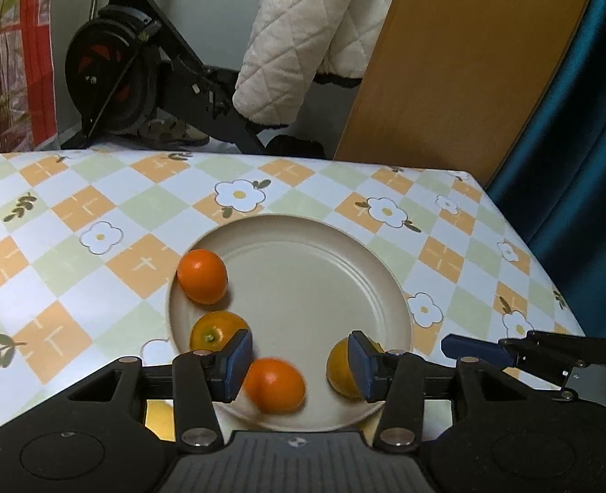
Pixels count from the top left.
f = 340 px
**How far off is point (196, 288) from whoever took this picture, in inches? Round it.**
approximately 9 in

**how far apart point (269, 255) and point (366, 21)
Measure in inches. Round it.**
approximately 24 in

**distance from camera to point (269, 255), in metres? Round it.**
approximately 0.30 m

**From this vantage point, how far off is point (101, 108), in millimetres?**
approximately 1007 mm

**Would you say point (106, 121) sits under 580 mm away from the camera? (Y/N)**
N

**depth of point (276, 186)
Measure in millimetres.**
approximately 394 mm

